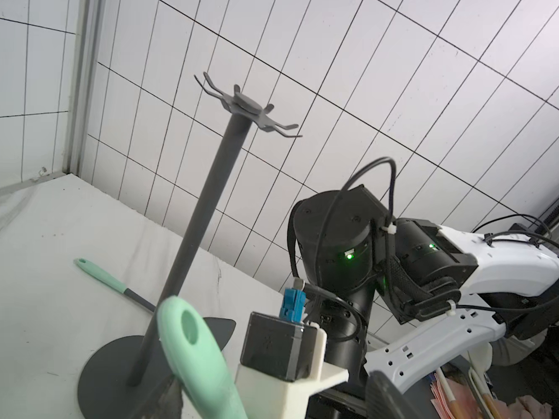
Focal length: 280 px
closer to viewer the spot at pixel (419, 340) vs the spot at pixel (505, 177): the spot at pixel (419, 340)
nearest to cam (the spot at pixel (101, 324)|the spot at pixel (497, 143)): the spot at pixel (101, 324)
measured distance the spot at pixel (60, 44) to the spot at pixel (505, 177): 95 cm
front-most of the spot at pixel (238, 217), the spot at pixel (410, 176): the spot at pixel (410, 176)
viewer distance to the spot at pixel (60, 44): 59 cm
